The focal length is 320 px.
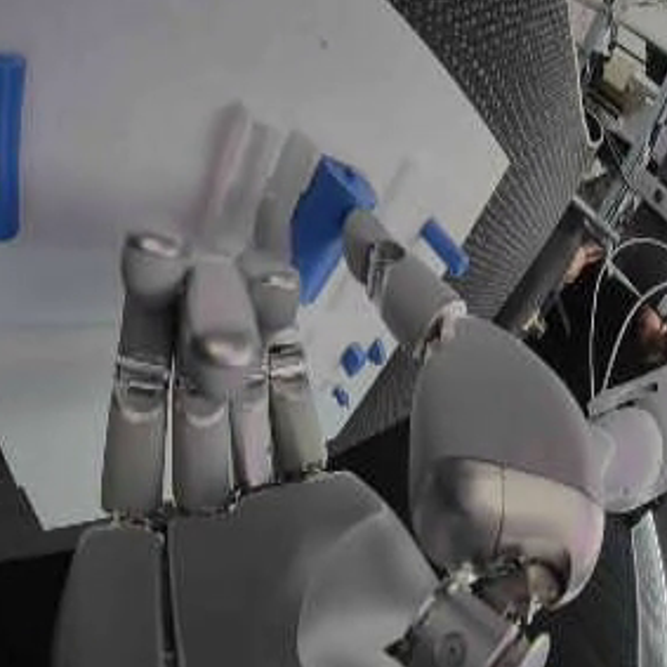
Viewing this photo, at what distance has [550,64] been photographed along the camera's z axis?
0.698ft

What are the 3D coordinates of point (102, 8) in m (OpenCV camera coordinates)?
(-0.075, -0.082, 0.062)

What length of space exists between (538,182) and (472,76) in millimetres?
255

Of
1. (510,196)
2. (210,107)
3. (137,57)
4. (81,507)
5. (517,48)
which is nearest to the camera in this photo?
(137,57)

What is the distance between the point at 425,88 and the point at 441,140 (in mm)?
42

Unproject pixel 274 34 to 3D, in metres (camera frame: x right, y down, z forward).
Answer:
(-0.023, -0.094, 0.101)

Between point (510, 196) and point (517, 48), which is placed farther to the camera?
point (510, 196)

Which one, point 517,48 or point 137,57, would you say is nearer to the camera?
point 137,57

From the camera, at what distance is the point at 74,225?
0.331ft

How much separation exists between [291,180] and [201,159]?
48 millimetres

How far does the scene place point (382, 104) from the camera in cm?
15.1

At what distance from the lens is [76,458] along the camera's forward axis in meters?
0.181

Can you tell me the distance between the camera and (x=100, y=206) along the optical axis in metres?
0.104

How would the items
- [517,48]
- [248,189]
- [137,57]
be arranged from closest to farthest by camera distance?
[137,57], [248,189], [517,48]

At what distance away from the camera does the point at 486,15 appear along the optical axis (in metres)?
0.147

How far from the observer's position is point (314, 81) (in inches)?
4.84

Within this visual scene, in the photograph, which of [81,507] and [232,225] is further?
[81,507]

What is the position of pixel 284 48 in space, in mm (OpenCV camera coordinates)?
(-20, -93, 107)

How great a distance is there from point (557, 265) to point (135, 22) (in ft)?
4.567

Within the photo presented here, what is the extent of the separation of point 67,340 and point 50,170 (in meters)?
0.076

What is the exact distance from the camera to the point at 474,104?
196 mm

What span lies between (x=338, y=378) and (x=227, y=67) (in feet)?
0.878

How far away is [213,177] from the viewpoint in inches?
5.00
